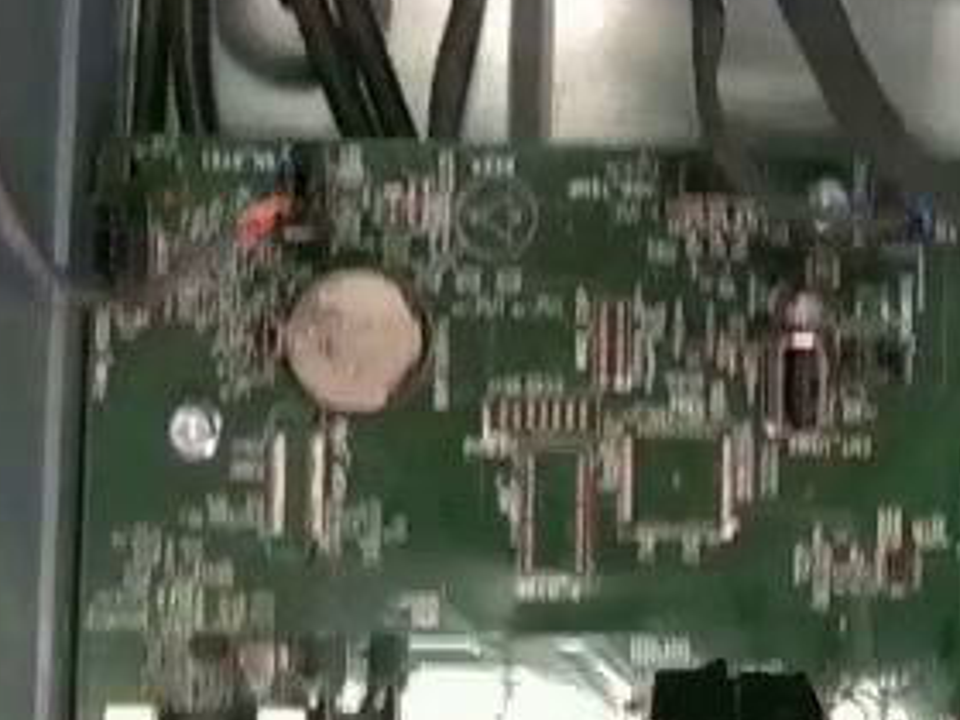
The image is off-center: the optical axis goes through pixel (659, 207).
> With axes x right, y up, z forward, give the vector in metres that goes from the camera to the coin battery.
(-0.046, -0.020, 0.200)
